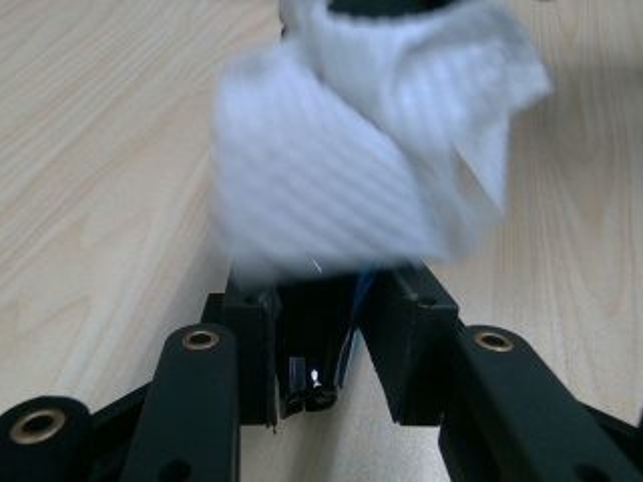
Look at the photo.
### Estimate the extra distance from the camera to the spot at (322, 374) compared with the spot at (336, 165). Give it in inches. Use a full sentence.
The spot at (322, 374) sits deeper in the scene than the spot at (336, 165), by 0.9in.

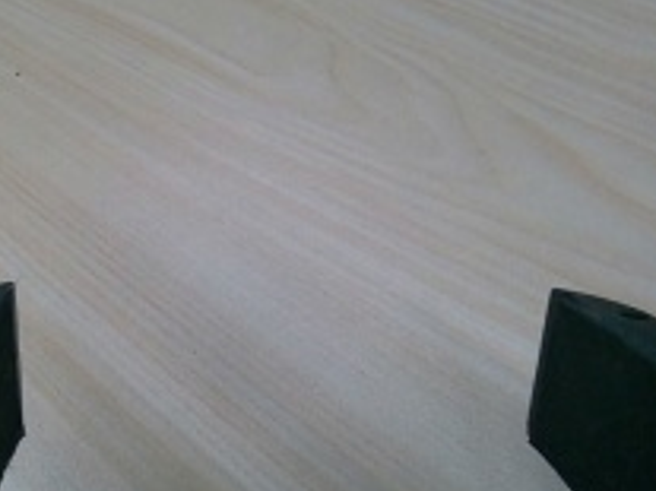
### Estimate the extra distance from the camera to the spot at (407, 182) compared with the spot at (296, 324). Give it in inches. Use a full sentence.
The spot at (407, 182) sits deeper in the scene than the spot at (296, 324), by 1.1in.

